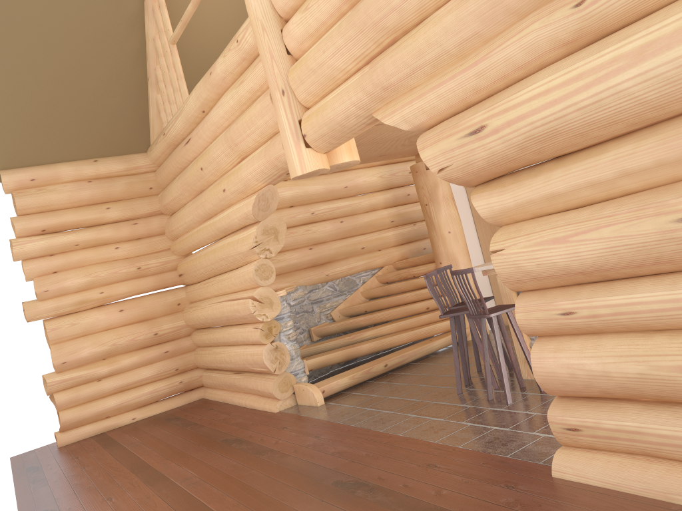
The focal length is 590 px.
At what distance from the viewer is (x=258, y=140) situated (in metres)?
6.69

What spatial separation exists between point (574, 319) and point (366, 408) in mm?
3608

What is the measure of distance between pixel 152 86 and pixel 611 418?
8643 mm

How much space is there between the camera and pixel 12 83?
865 centimetres

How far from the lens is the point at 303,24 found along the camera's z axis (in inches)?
212

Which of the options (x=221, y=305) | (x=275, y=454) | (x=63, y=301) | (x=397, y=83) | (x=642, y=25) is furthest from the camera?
(x=63, y=301)

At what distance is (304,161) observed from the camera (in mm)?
5733

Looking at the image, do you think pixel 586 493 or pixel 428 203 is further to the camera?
pixel 428 203

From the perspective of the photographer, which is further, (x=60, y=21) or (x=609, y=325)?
(x=60, y=21)

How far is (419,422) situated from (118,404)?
5.88 meters

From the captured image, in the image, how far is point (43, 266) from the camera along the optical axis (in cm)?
926

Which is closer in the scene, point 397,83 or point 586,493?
point 586,493

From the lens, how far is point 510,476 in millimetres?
3939

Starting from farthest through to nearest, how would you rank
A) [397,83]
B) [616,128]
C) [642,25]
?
[397,83] → [616,128] → [642,25]

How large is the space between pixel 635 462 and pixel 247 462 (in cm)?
365

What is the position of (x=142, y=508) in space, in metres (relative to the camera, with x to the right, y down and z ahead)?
(-1.75, 2.23, 5.22)

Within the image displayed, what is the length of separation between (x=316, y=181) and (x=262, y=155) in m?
3.29

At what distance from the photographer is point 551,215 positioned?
3.65 meters

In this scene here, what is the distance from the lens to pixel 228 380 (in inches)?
359

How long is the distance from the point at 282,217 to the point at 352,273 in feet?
5.10

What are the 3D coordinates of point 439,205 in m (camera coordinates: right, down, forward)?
(1.55, -0.79, 9.29)

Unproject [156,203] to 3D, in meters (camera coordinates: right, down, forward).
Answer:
(-3.19, -0.89, 10.23)

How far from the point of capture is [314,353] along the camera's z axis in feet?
28.9
